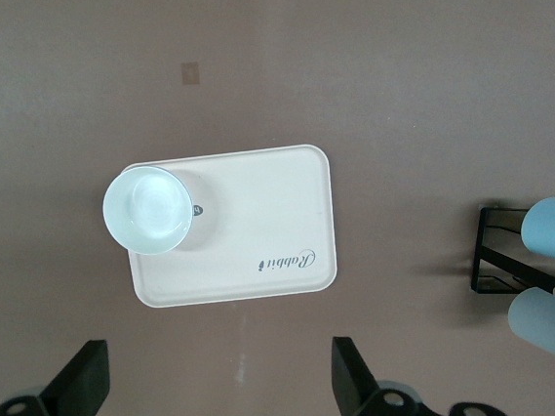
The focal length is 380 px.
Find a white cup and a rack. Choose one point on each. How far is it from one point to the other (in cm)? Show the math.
White cup: pixel (147, 210), depth ≈ 53.8 cm
Rack: pixel (502, 258), depth ≈ 50.6 cm
Gap across the image ≈ 49.1 cm
Depth gap = 53.8 - 50.6 = 3.2 cm
Distance = √(gap across the image² + depth gap²) = √(49.1² + 3.2²) = 49.2 cm
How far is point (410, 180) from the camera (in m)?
0.548
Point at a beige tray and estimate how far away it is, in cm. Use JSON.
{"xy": [263, 227], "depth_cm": 55.7}
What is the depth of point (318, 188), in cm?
54.7
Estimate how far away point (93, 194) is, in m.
0.551
